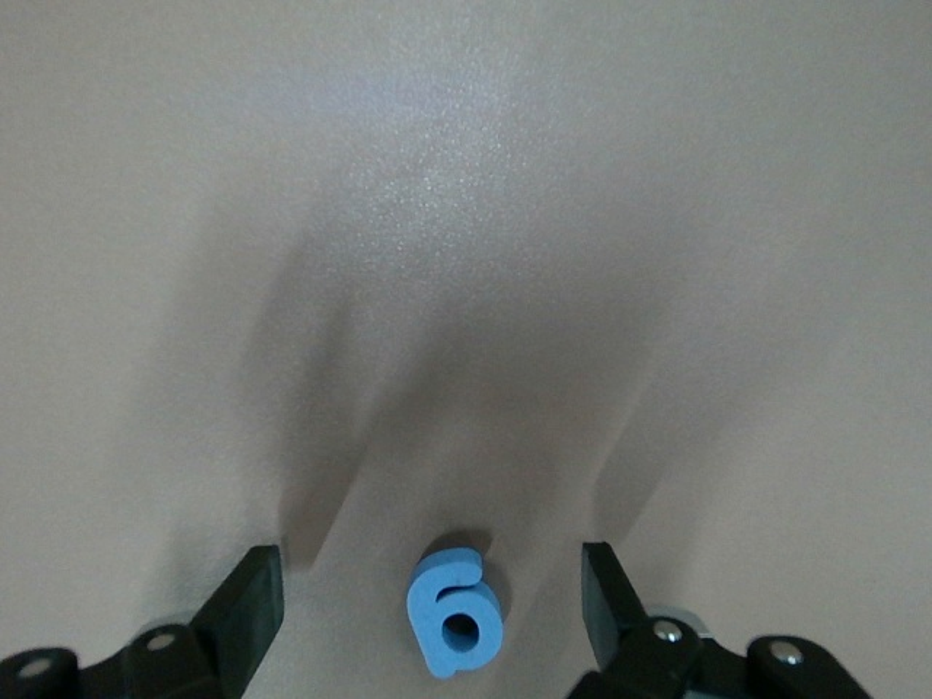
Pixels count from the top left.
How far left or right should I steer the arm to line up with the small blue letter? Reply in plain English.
The left/right gap between the gripper fingers and the small blue letter measures 7 mm right.
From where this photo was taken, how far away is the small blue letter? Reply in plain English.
Looking through the camera, the small blue letter is about 149 mm away.
